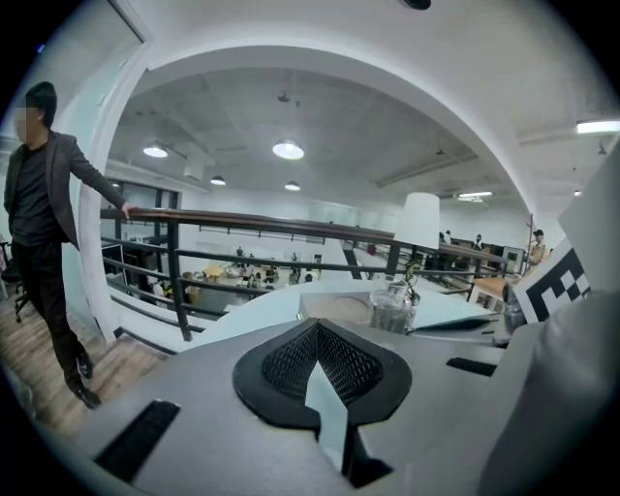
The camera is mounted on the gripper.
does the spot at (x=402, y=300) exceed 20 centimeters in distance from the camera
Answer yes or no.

yes

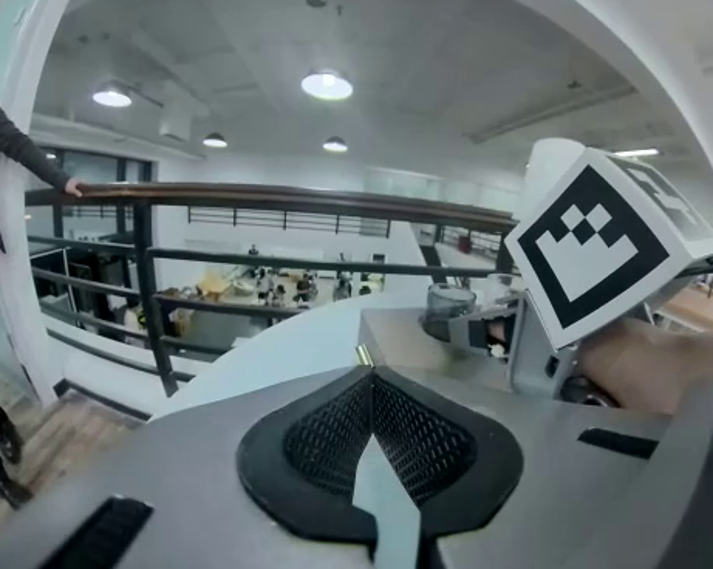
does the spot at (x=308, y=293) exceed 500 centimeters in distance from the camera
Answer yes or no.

yes

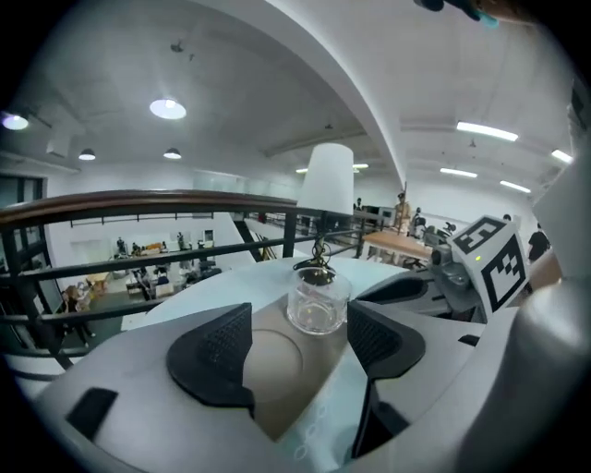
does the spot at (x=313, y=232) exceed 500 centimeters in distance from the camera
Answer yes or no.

no

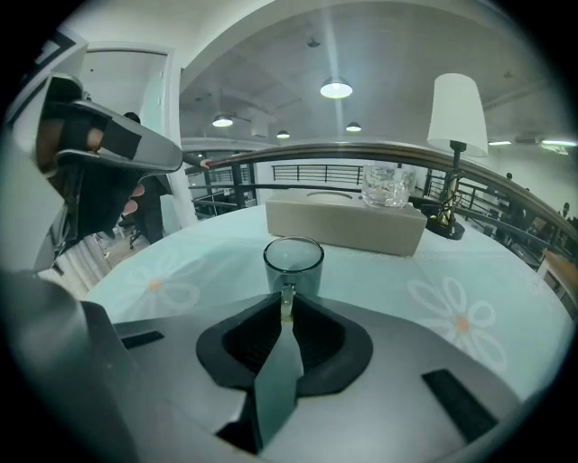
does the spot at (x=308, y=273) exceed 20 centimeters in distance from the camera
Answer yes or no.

no

